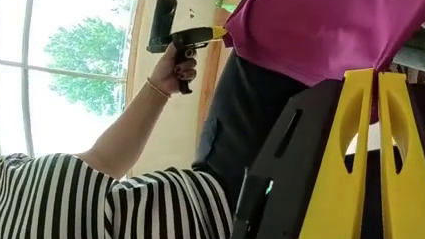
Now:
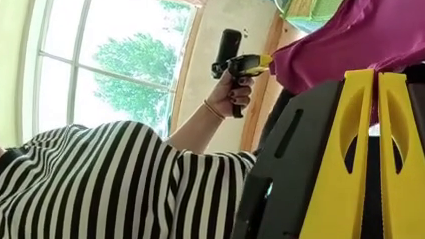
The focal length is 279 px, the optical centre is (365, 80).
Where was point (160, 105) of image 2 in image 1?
[116, 91]
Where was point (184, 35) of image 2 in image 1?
[130, 20]
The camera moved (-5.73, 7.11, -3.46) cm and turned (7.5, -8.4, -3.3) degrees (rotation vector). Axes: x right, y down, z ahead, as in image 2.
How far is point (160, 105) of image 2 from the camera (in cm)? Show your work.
In image 1: (116, 91)
Lens distortion: too large to triangulate
Depth ≈ 251.4 cm
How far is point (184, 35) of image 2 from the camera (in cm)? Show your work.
In image 1: (130, 20)
Lens distortion: too large to triangulate
Depth ≈ 249.7 cm
